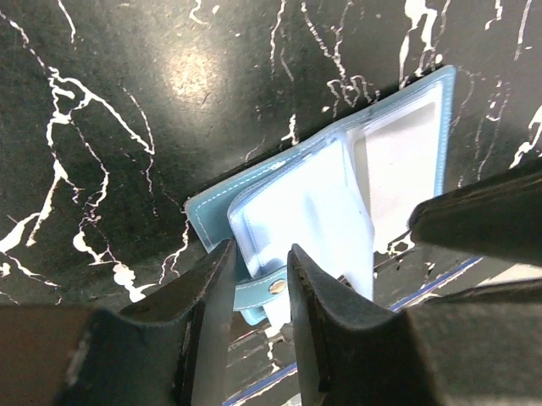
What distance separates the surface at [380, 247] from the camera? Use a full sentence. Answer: From the lens, the surface at [380, 247] is about 23.9 centimeters away.
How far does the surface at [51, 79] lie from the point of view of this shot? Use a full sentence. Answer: Along the camera's viewing axis, the surface at [51, 79] is 10.1 centimeters out.
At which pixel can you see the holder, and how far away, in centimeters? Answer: [339, 195], 17.8 centimeters
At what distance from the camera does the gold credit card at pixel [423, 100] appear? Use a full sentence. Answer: This image doesn't seem to have a gold credit card in it.
